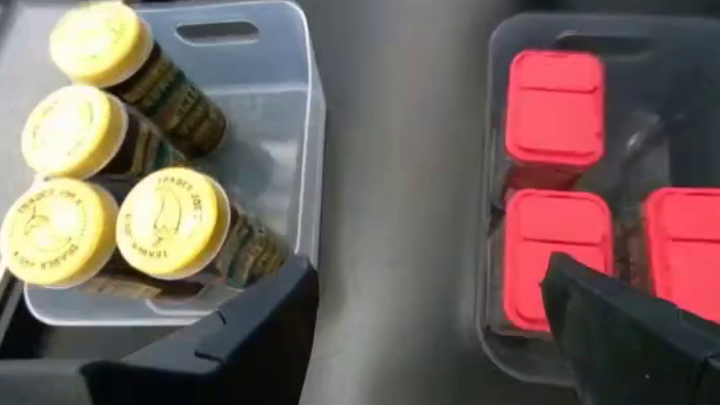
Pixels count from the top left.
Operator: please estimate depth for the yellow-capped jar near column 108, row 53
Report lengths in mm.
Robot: Approx. 222 millimetres
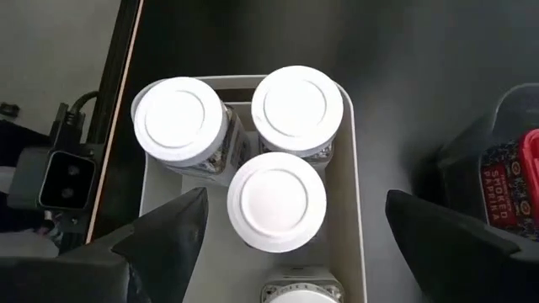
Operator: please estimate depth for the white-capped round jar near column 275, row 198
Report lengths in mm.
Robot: Approx. 124 millimetres
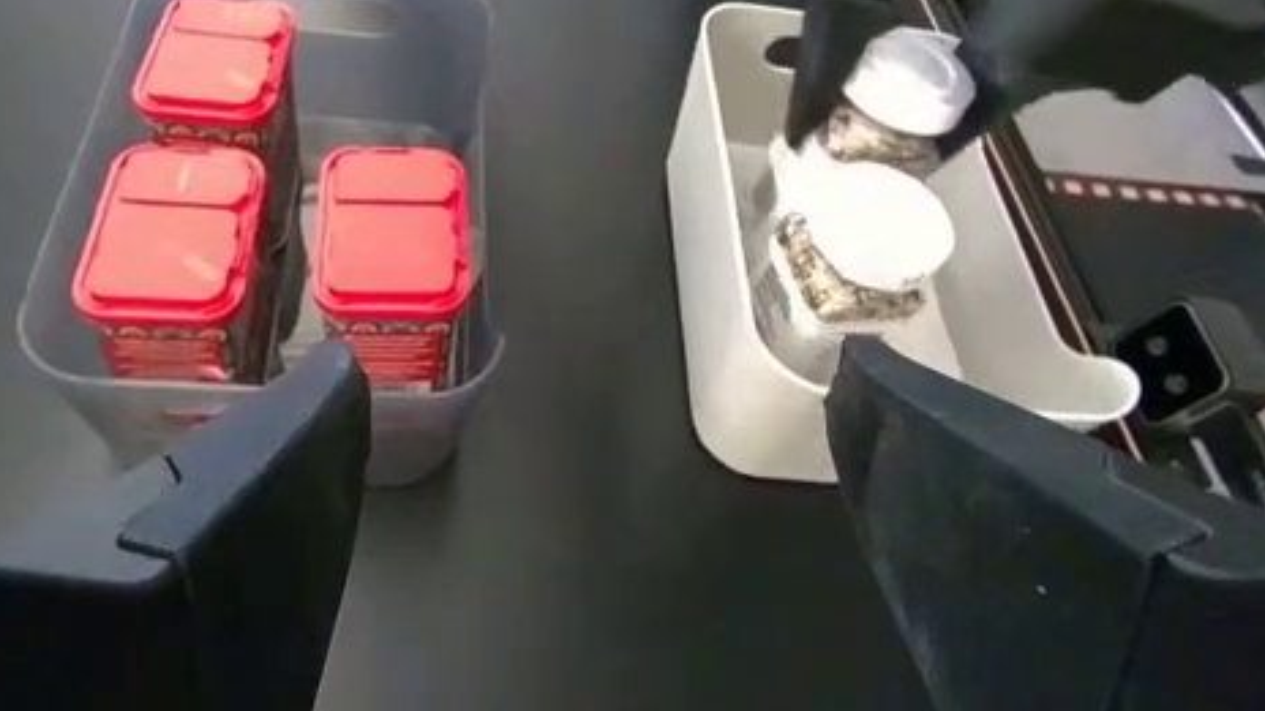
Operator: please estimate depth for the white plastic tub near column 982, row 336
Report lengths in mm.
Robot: Approx. 380 millimetres
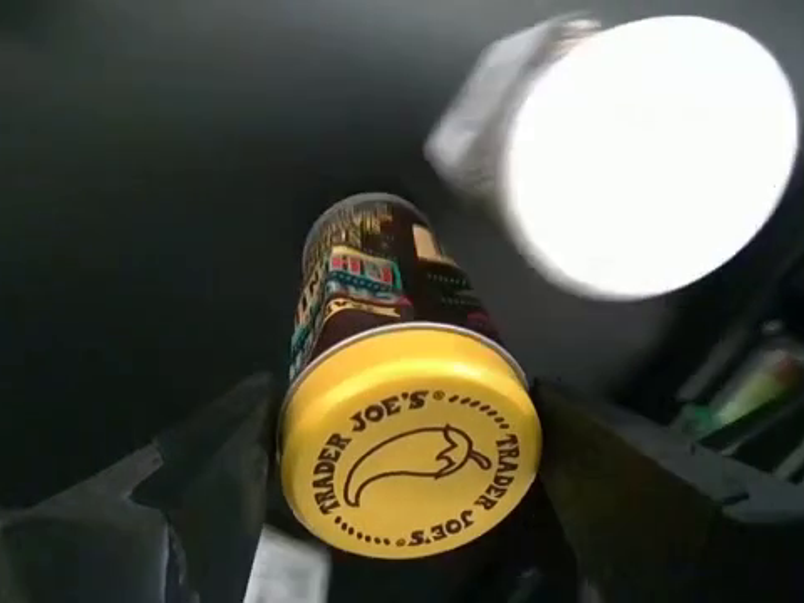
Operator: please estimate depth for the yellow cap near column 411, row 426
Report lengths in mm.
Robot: Approx. 91 millimetres
